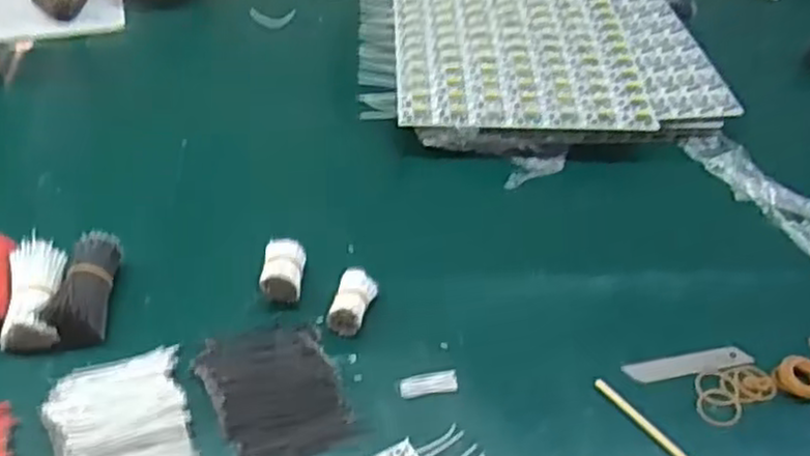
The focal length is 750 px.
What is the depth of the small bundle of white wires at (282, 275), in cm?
61.8
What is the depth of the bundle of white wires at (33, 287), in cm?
59.8
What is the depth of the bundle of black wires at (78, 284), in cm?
60.2
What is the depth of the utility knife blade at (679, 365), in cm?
58.1
